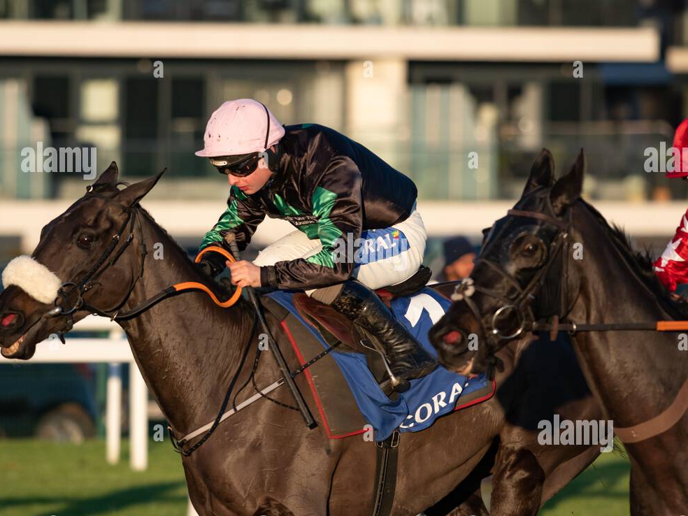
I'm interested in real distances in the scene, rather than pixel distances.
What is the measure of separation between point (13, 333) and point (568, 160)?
3803cm

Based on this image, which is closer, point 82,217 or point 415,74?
point 82,217

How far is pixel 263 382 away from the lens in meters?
9.93

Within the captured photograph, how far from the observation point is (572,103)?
54274mm

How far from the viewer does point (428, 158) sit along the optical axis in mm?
46258

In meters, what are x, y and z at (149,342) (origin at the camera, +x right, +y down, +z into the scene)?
(-0.71, 0.31, 9.72)

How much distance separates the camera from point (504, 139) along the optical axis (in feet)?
168

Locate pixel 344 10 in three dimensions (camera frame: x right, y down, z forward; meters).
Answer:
(0.01, -4.75, 51.21)

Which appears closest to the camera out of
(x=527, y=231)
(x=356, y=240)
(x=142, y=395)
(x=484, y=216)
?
(x=527, y=231)

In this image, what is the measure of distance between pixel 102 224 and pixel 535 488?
2.42 meters

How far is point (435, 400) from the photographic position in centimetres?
1041

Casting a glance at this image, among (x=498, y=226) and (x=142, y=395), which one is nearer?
(x=498, y=226)

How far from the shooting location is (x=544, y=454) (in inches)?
436

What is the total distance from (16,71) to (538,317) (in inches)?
1739

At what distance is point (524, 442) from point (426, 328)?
693 millimetres

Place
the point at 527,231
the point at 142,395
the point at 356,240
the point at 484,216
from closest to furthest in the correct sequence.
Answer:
1. the point at 527,231
2. the point at 356,240
3. the point at 142,395
4. the point at 484,216

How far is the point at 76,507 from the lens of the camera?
726 inches

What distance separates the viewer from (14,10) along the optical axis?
166 feet

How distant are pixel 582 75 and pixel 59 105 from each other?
34.0ft

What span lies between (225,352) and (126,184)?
81 cm

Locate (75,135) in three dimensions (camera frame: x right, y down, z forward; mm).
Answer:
(-5293, -2416, 52454)

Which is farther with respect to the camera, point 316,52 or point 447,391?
point 316,52

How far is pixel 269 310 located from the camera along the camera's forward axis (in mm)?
10345
